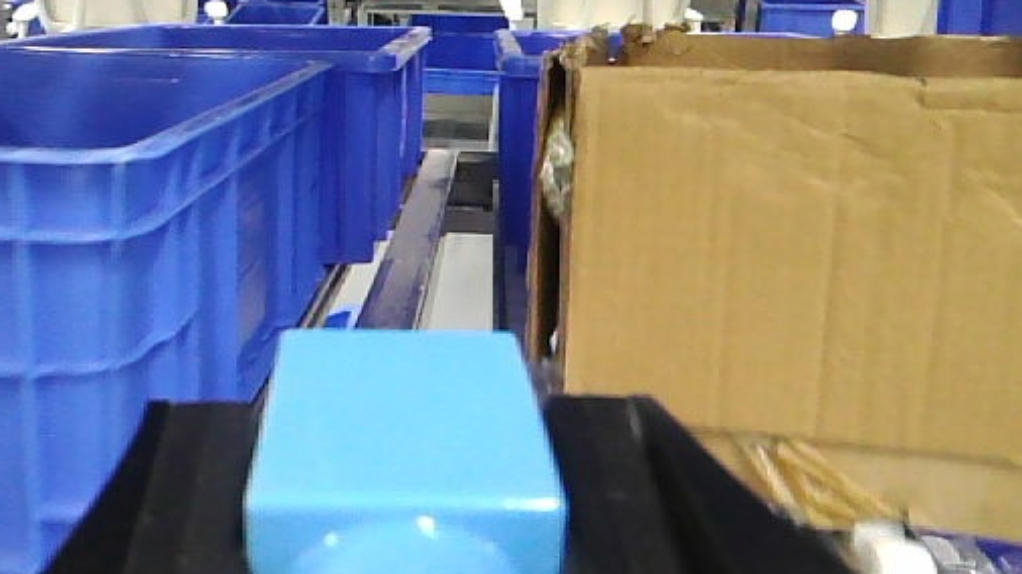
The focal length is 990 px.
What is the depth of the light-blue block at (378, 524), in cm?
8.4
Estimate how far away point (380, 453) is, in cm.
9.2
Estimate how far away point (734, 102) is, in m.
0.388
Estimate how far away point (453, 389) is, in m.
0.103
